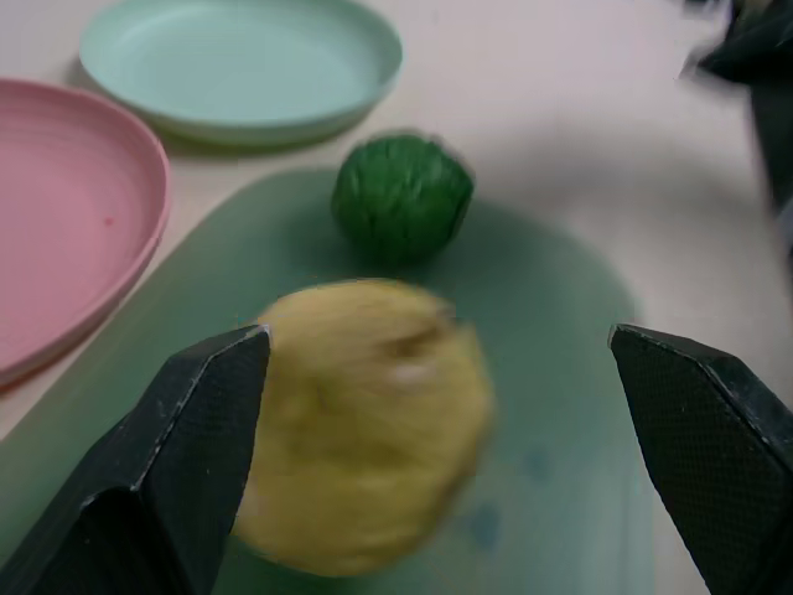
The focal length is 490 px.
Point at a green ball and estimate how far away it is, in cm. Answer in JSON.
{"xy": [403, 192], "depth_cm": 19.0}
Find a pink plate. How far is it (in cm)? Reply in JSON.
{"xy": [83, 167], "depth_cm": 24.7}
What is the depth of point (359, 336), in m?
0.110
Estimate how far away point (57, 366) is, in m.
0.182
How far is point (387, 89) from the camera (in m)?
0.302
